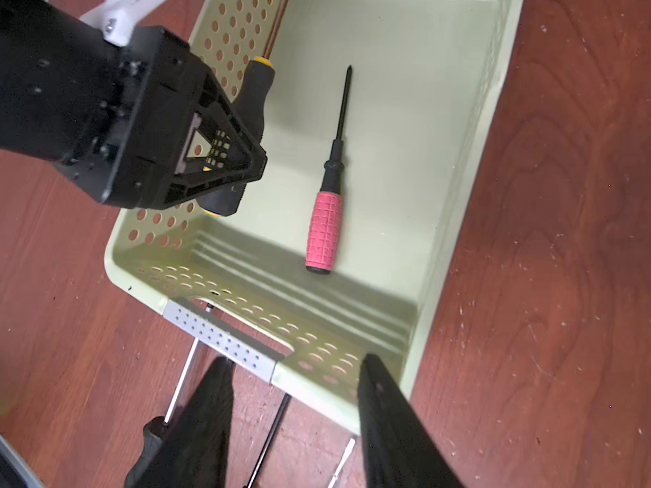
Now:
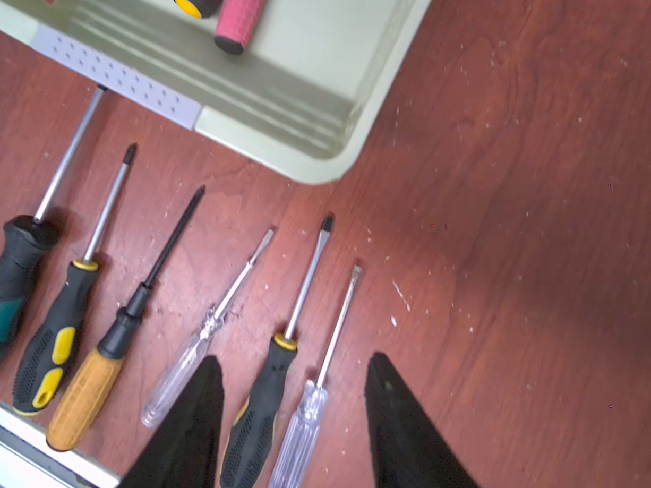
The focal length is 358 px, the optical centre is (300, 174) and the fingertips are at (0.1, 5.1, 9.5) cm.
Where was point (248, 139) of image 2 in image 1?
[315, 396]
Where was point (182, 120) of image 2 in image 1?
[262, 374]
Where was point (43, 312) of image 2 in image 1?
out of view
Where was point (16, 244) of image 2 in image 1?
[151, 448]
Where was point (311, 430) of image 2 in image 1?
out of view
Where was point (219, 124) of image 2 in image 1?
[290, 380]
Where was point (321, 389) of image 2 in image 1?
out of view
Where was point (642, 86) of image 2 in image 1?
out of view
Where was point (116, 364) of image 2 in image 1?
out of view
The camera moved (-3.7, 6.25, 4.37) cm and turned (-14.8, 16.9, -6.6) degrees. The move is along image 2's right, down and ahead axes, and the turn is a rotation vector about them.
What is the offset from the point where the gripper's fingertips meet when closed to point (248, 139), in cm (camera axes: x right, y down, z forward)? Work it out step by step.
Match in image 1: (315, 396)
Lens distortion: small, but non-square pixels can throw off triangulation
Estimated depth ~ 14.1 cm
Right of the camera = (x - centre x) * depth / focal length = (248 - 300) * 14.1 / 358 = -2.0 cm
Down from the camera = (y - centre y) * depth / focal length = (139 - 174) * 14.1 / 358 = -1.4 cm
Offset = (right, down, depth) - fingertips = (-2.0, -1.4, 14.1) - (0.1, 5.1, 9.5) = (-2.1, -6.5, 4.6) cm
Between the fingers? no
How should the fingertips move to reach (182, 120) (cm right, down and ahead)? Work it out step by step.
Match in image 1: (262, 374)
Lens distortion: small, but non-square pixels can throw off triangulation
Estimated depth ~ 14.4 cm
Right of the camera ~ -4.7 cm
Down from the camera ~ -2.0 cm
Offset = (right, down, depth) - fingertips = (-4.7, -2.0, 14.4) - (0.1, 5.1, 9.5) = (-4.8, -7.1, 4.9) cm
Between the fingers? no
